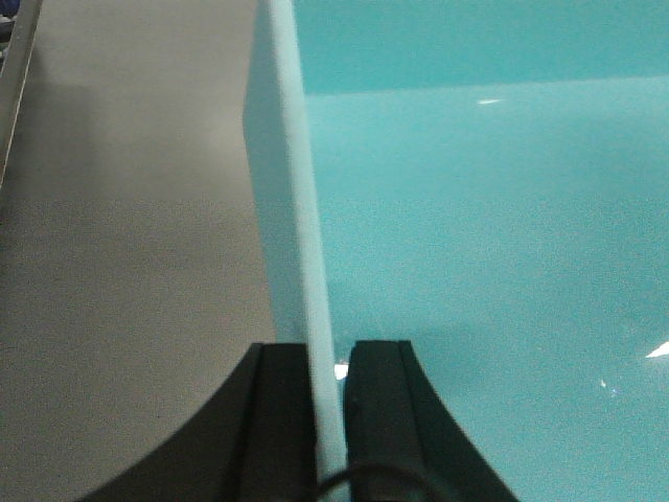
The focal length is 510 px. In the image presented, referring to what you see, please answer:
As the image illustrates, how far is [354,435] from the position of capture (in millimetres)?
76

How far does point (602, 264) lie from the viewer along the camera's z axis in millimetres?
217

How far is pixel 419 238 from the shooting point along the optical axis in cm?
19.8

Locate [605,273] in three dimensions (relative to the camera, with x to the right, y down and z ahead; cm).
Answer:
(11.8, 1.9, 21.7)

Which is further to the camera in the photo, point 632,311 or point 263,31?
point 632,311

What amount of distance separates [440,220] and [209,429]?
144 mm

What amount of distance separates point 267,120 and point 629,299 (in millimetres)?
177

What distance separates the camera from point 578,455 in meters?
0.193

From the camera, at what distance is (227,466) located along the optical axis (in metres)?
0.068

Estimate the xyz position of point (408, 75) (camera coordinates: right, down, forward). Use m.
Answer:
(0.033, -0.059, 0.202)

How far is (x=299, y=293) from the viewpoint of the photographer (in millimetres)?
107

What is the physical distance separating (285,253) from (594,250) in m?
0.154

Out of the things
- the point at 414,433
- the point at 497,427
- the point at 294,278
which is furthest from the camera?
the point at 497,427

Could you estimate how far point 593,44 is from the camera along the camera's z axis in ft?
0.709

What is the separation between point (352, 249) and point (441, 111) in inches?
2.82

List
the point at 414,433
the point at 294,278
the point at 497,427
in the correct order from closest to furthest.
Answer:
the point at 414,433 < the point at 294,278 < the point at 497,427

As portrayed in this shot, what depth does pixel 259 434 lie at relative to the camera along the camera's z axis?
79mm

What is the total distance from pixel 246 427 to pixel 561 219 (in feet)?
0.594

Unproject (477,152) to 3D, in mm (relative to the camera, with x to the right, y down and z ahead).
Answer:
(64, -31, 213)

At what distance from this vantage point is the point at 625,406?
20.5 cm

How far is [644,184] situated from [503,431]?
0.129 meters

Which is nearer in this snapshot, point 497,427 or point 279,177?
point 279,177
